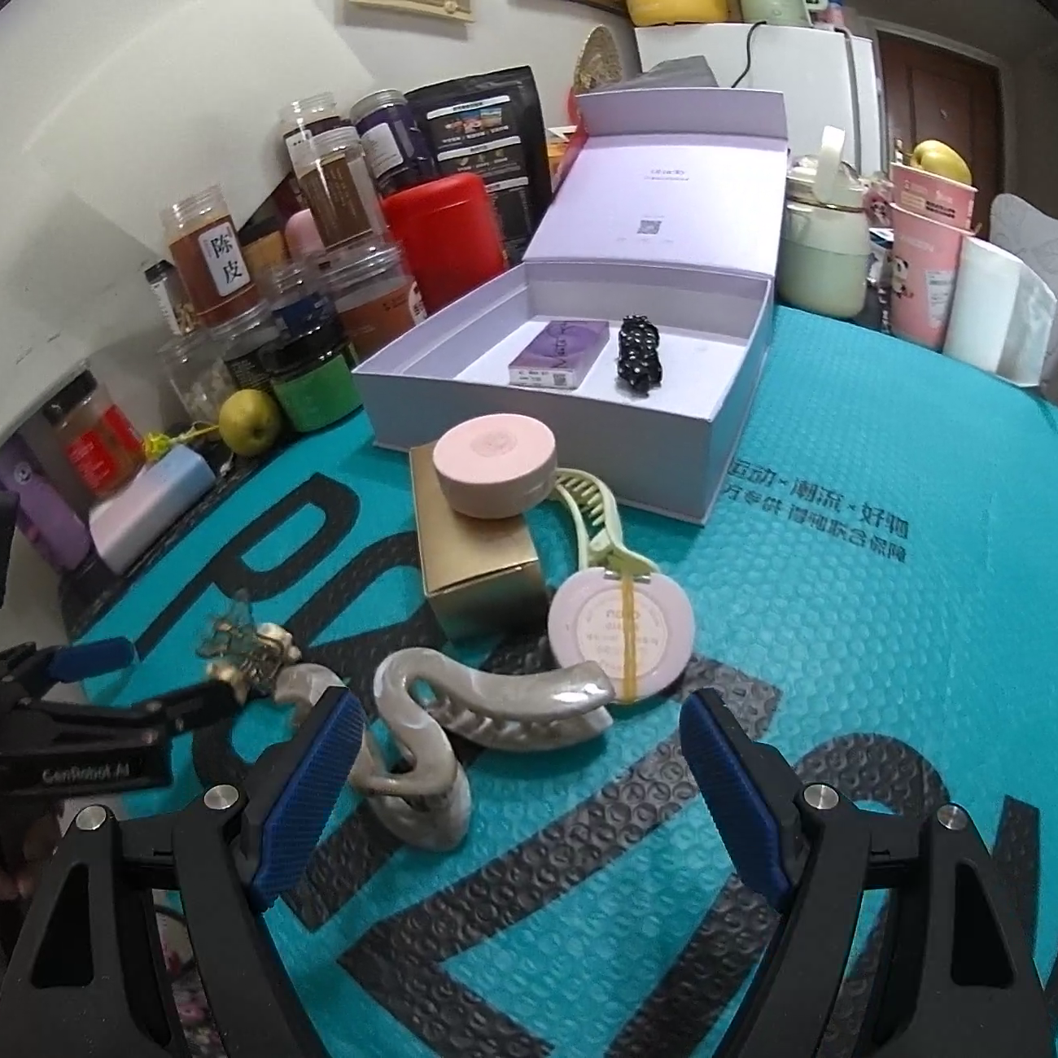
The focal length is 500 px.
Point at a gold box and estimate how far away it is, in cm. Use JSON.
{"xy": [483, 582], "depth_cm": 18.5}
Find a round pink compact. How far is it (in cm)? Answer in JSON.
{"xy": [497, 465], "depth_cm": 18.9}
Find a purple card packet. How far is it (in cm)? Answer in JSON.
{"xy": [565, 351], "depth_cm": 33.7}
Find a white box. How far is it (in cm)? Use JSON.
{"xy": [660, 222], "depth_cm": 34.9}
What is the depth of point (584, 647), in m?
0.18
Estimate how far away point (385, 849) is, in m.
0.15
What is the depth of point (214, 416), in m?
0.40
